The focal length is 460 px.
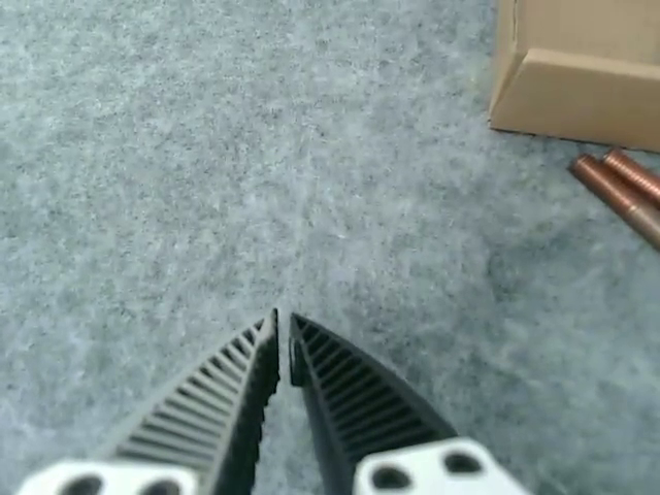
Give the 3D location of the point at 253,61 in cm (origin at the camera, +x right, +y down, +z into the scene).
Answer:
(-3.4, -8.3, 20.5)

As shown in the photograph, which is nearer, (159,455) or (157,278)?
(159,455)

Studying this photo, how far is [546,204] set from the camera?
17.7cm

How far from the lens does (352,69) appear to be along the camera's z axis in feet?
0.659

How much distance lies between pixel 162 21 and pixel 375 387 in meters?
0.203

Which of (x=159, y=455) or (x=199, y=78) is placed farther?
(x=199, y=78)

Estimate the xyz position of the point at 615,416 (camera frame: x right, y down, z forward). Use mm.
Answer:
(91, 53, 149)

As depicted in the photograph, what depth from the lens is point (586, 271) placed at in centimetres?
16.6

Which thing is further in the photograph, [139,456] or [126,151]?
[126,151]

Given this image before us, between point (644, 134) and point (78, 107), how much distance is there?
0.753 ft

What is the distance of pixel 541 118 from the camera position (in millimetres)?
183

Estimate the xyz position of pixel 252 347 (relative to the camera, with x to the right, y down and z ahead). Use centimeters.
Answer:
(-1.8, 2.2, 10.8)

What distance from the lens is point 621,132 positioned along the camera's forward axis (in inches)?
7.09

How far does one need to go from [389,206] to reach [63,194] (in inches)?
5.09

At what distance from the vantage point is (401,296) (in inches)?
6.50

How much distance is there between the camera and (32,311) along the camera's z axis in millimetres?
170

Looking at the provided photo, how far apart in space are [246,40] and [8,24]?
0.119m

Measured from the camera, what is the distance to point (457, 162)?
0.185 meters

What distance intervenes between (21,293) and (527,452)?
18.4 centimetres

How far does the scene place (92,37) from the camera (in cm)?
21.6
